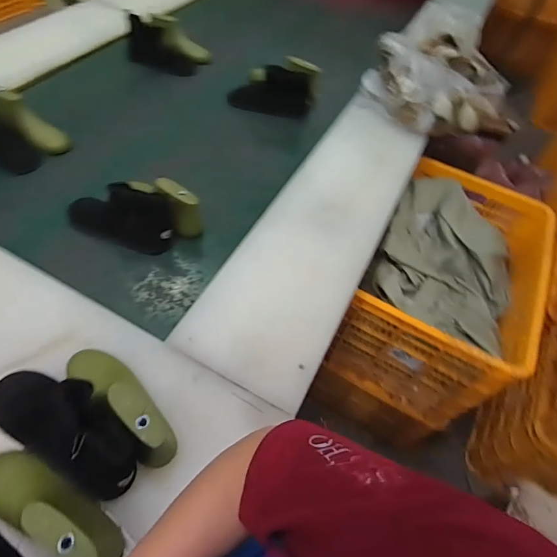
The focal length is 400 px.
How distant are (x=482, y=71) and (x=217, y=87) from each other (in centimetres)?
95.8

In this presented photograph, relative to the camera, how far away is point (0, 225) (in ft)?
2.716

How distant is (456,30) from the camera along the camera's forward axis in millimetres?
1071

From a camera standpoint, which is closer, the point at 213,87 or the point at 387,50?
the point at 387,50

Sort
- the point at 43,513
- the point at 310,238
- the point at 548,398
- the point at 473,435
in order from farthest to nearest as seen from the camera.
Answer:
the point at 473,435 → the point at 548,398 → the point at 310,238 → the point at 43,513

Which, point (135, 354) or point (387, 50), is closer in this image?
point (135, 354)

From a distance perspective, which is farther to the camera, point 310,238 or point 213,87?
point 213,87

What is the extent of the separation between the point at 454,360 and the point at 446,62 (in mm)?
792

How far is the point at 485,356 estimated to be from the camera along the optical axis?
2.849ft

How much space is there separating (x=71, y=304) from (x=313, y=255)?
45.7 cm

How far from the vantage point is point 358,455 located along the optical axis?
0.280 metres

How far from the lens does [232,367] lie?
2.162ft

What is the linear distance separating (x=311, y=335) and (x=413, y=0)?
188.8 cm

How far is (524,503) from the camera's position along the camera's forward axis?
2.499ft

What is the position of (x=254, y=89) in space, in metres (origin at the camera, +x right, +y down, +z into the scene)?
(-0.075, -0.562, 1.149)

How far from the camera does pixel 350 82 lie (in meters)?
1.498

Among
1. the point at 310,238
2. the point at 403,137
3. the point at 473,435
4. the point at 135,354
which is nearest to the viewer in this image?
the point at 135,354

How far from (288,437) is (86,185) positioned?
863 millimetres

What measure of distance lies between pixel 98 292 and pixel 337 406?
88.4 centimetres

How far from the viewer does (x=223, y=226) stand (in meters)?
0.864

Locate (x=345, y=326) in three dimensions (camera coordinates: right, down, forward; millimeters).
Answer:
(166, 120, 1036)

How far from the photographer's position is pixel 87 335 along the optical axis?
646 millimetres

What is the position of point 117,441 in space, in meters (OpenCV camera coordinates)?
(-0.195, 0.196, 0.475)
